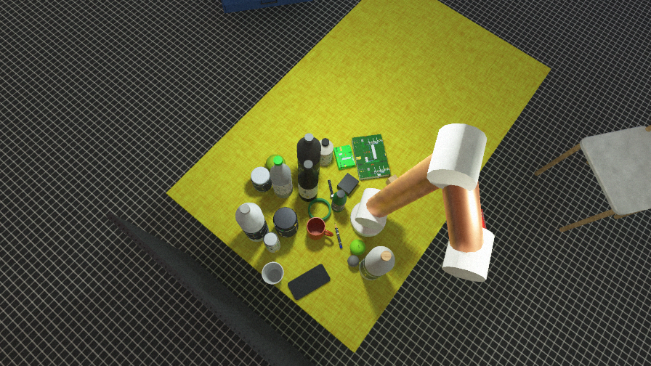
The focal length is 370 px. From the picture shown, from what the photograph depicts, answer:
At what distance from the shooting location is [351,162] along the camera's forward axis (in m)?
1.547

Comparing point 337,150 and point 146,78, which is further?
point 146,78

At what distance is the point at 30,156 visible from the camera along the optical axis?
231.4 centimetres

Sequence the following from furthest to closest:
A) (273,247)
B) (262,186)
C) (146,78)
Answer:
(146,78)
(262,186)
(273,247)

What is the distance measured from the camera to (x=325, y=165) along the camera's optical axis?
1565mm

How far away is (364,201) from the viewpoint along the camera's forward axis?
4.348ft

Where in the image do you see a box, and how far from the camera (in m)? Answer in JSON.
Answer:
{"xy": [348, 184], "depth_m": 1.505}

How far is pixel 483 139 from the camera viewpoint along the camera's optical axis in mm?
817

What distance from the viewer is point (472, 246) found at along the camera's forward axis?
2.979 ft

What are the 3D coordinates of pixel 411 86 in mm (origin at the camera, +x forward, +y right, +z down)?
(1722, 397, -444)

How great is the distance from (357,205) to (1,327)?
2025 mm

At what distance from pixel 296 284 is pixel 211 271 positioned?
922 mm

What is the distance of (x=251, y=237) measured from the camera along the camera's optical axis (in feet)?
4.491

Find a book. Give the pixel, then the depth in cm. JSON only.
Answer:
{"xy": [370, 157], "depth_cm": 156.0}

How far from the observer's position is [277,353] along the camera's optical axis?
1317 mm

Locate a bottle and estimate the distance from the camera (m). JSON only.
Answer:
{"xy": [376, 263], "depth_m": 1.175}

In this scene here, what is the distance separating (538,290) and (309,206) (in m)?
1.568

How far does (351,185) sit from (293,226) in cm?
30.7

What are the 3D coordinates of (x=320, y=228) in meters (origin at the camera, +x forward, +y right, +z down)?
(1.470, -0.021, 0.179)
